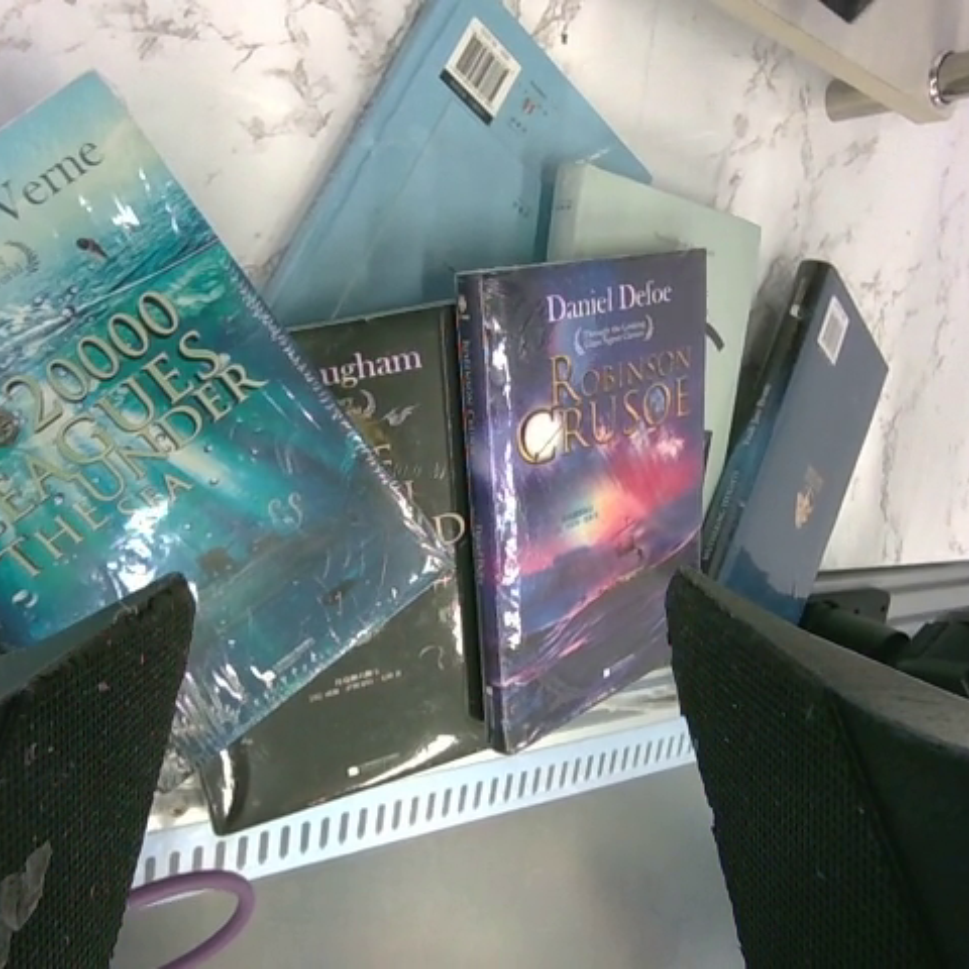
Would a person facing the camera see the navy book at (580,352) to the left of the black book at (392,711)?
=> yes
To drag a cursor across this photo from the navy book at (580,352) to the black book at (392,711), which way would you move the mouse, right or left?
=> left
